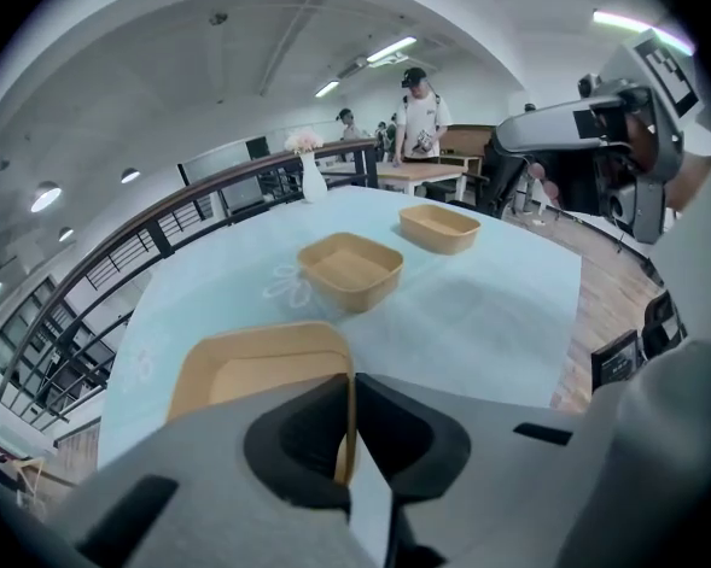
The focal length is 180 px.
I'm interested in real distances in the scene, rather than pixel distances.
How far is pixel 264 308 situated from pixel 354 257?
18.0cm

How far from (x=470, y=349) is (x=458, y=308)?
0.202 ft

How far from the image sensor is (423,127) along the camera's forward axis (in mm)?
1490

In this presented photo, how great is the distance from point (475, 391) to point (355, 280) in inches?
8.57

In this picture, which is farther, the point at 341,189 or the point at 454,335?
the point at 341,189

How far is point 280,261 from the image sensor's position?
0.376 meters

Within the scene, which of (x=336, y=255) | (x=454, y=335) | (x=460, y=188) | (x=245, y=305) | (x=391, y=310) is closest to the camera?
(x=454, y=335)

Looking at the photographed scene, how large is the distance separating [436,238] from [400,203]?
32.3 cm

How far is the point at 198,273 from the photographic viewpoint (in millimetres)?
400

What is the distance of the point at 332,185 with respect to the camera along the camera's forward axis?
0.977 m

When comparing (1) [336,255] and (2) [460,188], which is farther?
(2) [460,188]

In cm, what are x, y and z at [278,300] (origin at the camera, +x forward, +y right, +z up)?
(27.9, -12.4, -2.7)

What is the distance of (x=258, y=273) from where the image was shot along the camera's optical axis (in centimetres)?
35.1

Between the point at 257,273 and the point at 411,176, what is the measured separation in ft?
3.694

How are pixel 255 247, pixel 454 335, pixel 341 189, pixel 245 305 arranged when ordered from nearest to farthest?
1. pixel 454 335
2. pixel 245 305
3. pixel 255 247
4. pixel 341 189

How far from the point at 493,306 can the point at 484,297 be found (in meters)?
0.020

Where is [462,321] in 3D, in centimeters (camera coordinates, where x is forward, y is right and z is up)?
(20.8, 13.4, -4.6)

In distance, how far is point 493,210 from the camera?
38.69 inches

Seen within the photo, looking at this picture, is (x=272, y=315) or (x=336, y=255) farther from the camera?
(x=336, y=255)

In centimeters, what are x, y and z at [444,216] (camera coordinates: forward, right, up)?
(39.1, 20.9, 15.8)

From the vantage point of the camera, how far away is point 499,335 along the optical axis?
18.3 cm

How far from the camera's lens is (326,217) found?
0.546 meters

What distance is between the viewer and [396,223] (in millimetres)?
449
